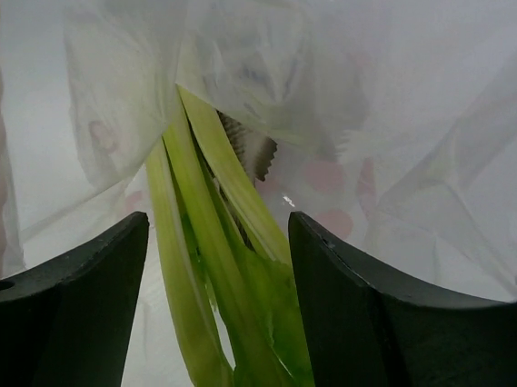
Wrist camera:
> fingertips—the yellow-green leek leaves seen at (226, 296) distance?
32 millimetres
